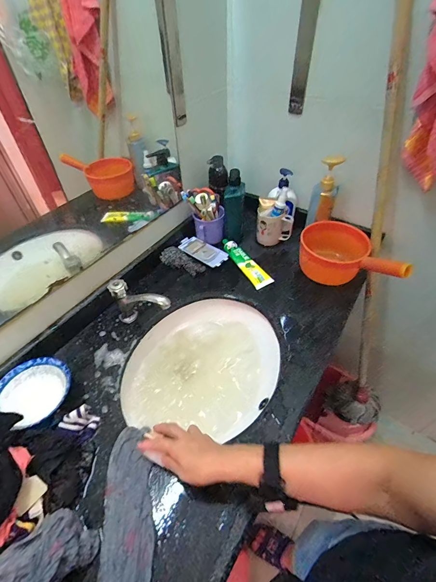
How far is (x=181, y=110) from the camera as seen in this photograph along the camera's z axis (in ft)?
2.344

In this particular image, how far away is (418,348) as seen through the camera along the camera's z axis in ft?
3.171

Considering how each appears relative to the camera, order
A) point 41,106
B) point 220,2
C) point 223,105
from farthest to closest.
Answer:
point 41,106 → point 223,105 → point 220,2

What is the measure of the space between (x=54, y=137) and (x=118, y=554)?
5.392 ft

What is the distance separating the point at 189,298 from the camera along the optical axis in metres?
0.820

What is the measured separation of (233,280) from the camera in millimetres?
810

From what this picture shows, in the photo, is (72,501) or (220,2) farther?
(220,2)

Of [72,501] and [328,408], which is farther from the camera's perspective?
[328,408]

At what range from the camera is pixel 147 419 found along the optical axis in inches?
25.21

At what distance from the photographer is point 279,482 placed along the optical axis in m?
0.392

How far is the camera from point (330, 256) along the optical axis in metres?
0.849

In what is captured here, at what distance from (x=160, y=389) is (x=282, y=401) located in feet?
0.899

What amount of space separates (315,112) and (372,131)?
19.3 centimetres

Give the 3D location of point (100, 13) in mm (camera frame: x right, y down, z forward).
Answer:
(-344, -811, 872)

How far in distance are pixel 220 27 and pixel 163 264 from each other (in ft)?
2.057

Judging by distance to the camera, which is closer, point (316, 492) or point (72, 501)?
point (316, 492)

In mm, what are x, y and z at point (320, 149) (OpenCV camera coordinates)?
(293, -402, 848)

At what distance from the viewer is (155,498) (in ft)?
1.568

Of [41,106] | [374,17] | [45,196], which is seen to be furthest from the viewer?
[45,196]

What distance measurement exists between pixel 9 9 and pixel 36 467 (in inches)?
53.66

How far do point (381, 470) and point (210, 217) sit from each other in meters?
0.685

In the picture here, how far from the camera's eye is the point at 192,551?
43.6 cm

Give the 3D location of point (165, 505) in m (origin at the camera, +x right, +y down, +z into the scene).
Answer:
(-0.083, 0.339, 0.472)
